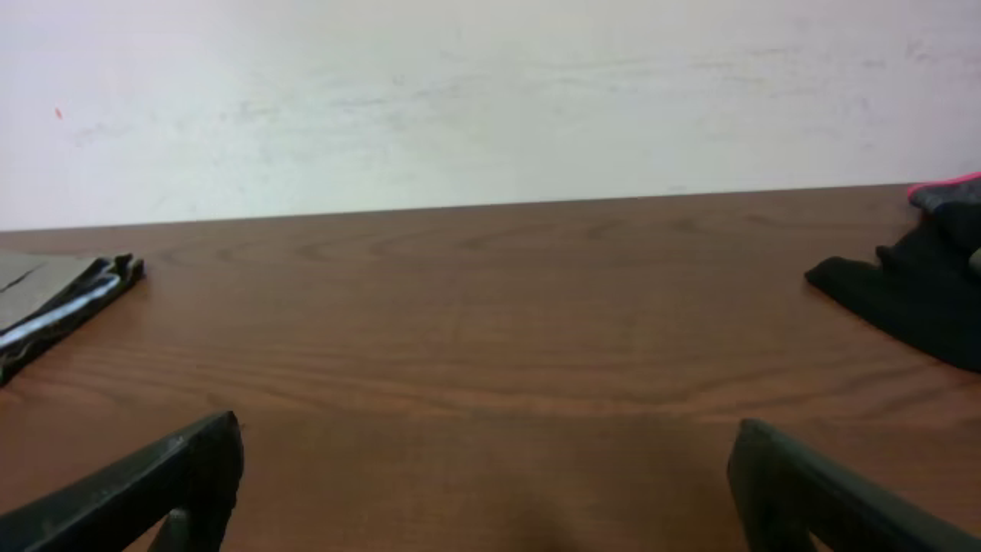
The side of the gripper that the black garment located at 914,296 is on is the right.
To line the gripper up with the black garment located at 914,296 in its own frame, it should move 30.9 centimetres right and 9.2 centimetres down.
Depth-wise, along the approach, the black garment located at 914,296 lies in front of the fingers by 24.9 centimetres.
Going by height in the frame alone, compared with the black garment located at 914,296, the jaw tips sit lower.
